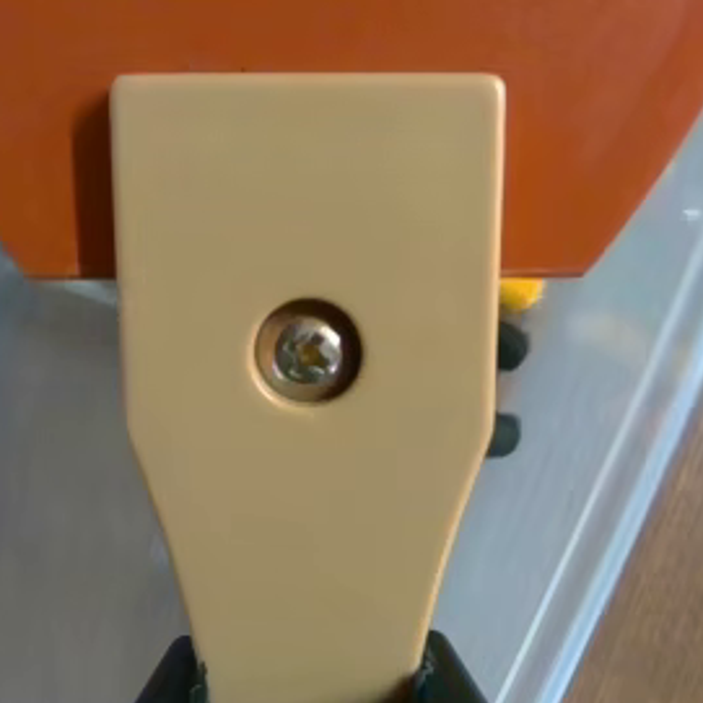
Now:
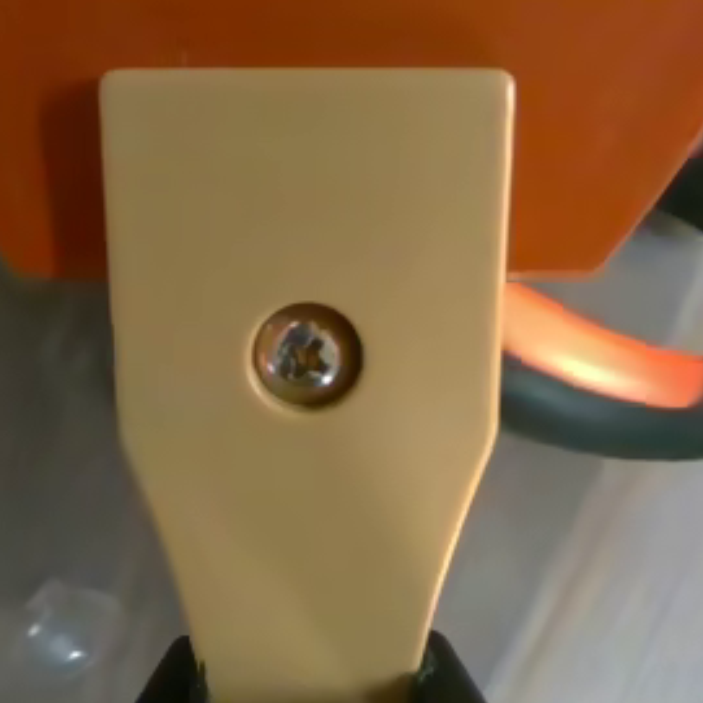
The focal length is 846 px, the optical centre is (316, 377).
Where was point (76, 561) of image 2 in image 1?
hidden
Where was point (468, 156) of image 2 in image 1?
moved
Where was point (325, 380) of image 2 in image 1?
moved
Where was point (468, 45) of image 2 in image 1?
moved
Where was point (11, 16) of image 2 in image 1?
moved
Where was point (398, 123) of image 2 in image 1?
moved
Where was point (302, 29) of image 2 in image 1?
moved
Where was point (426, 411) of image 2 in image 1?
moved
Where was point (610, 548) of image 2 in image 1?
[465, 534]
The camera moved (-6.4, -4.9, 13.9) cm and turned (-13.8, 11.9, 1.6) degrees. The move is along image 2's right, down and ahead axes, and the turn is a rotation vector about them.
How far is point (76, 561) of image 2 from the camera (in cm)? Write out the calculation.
Match in image 1: hidden, so can't triangulate
Estimated depth ≈ 13.0 cm
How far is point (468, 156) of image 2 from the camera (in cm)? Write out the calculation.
Match in image 1: it moved, so can't triangulate
Estimated depth ≈ 6.4 cm
